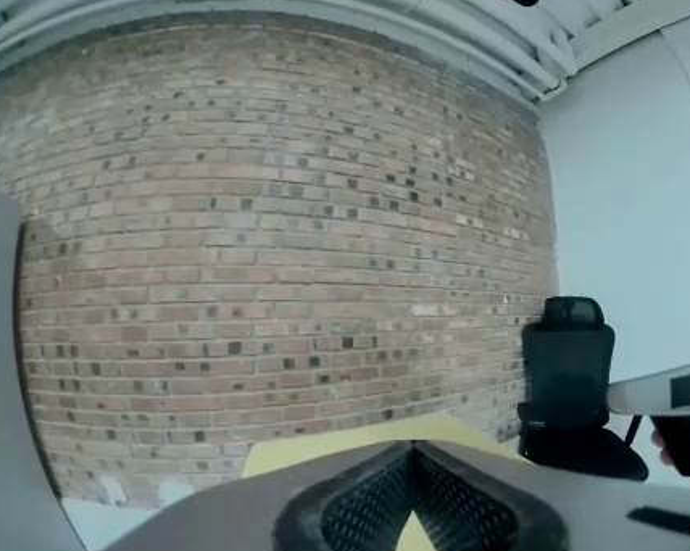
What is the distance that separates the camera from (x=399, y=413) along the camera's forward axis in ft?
2.772

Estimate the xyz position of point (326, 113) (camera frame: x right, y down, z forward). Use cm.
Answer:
(-10.2, -66.7, 95.9)

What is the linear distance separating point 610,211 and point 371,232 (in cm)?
136.2

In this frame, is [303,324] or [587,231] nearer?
[303,324]

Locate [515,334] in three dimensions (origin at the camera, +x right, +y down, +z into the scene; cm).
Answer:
(86.5, 28.5, 101.5)

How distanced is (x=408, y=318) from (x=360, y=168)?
2.052 feet

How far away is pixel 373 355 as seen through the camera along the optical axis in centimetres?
86.4

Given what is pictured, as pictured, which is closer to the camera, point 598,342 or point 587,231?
point 598,342

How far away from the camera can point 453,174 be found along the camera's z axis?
3.457 ft

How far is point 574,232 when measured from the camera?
107.5 cm

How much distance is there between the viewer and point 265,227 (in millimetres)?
854

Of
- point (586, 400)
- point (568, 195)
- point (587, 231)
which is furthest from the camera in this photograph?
point (568, 195)

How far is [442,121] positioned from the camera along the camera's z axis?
1.086 m

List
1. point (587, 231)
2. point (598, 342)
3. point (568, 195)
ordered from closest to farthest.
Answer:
1. point (598, 342)
2. point (587, 231)
3. point (568, 195)

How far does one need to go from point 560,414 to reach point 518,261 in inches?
33.20

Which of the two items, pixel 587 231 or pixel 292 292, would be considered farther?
pixel 587 231

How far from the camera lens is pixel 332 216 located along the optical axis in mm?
907

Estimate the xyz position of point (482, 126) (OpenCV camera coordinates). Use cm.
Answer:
(71.8, -88.6, 115.4)

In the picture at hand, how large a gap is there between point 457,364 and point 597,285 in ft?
3.230

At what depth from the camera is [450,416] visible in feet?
2.068

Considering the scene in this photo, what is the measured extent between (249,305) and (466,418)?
3.390 feet

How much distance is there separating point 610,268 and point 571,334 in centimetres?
46.8

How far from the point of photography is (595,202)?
94.7 cm
